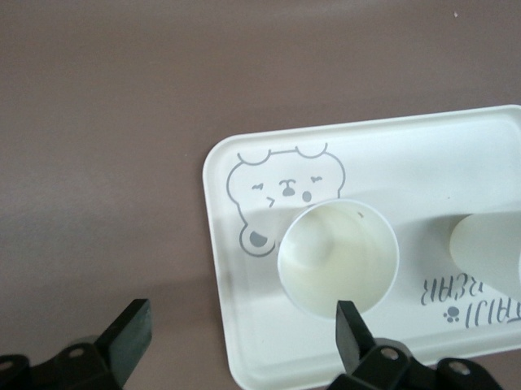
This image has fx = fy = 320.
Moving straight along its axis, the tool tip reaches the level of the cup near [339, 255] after 4.5 inches.
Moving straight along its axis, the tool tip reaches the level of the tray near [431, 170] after 5.0 inches.
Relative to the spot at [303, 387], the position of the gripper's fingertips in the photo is higher.
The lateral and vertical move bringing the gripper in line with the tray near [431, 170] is 6.4 inches to the right and 3.0 inches up.
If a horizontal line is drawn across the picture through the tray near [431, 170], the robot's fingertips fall below it.
